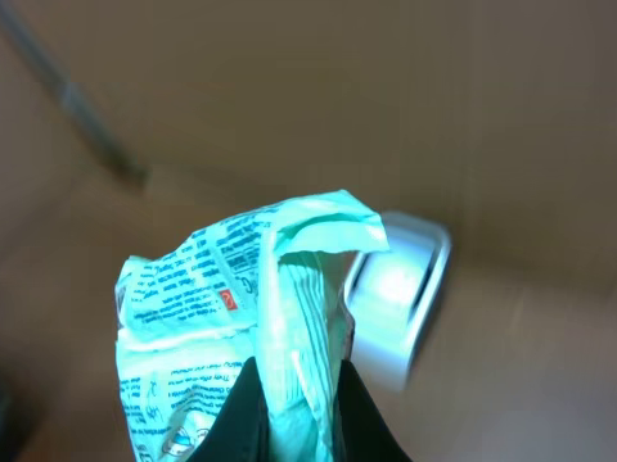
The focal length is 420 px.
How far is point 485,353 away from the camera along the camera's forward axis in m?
0.44

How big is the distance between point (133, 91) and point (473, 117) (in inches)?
17.32

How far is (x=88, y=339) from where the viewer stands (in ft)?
1.91

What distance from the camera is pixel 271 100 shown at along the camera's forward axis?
43.2 cm

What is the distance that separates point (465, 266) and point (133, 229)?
546 millimetres

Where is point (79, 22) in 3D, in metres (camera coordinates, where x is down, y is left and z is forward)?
(-0.250, 0.275, 0.497)

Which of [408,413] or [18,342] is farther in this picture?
[18,342]

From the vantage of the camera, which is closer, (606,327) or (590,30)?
(590,30)

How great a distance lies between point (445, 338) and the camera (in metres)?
0.46

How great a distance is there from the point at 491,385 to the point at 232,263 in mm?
393

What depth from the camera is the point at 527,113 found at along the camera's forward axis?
0.30 m

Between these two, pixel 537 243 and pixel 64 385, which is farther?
pixel 64 385

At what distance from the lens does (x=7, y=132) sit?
2.331 feet

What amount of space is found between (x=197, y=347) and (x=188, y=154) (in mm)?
529

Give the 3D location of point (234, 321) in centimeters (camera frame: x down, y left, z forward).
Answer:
(2.4, 2.0, 11.3)

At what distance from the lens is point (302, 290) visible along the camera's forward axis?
0.272 ft

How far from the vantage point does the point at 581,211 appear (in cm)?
34.5

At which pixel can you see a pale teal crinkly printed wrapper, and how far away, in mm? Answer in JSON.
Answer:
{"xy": [239, 335], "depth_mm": 112}
